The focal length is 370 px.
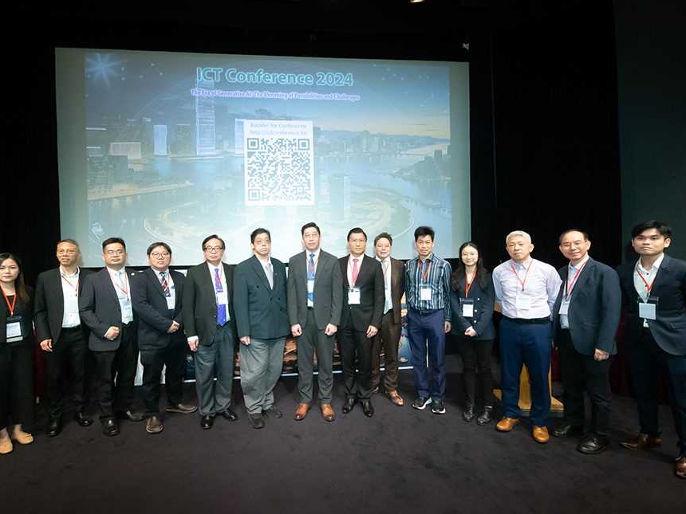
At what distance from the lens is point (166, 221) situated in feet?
13.9

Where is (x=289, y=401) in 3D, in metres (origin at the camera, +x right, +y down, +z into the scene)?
(-0.59, 1.51, 3.79)

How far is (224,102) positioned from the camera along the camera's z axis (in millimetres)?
4340

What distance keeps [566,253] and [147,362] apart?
3.53 metres

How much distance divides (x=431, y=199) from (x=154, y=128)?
359cm

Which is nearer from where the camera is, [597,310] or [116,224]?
[597,310]

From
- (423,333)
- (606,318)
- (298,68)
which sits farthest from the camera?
(298,68)

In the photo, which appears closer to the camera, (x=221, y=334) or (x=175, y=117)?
(x=221, y=334)

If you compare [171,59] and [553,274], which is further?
[171,59]

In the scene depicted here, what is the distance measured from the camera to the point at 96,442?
283 centimetres

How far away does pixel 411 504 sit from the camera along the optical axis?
222 centimetres

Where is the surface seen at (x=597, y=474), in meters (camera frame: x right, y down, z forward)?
(1.67, 1.45, 2.60)

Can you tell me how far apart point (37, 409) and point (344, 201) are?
3.99 meters

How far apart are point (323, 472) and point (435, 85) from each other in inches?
186

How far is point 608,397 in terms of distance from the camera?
288cm

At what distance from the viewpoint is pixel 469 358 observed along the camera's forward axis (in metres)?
3.38

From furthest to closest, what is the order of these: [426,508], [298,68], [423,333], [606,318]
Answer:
1. [298,68]
2. [423,333]
3. [606,318]
4. [426,508]

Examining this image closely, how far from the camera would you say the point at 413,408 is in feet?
11.9

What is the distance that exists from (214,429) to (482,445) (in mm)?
2208

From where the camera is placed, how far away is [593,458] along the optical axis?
9.20 ft

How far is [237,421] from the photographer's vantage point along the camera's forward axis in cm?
326

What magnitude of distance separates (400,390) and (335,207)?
2.31 meters

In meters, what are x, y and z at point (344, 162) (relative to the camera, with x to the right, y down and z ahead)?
(-0.01, -1.22, 4.70)
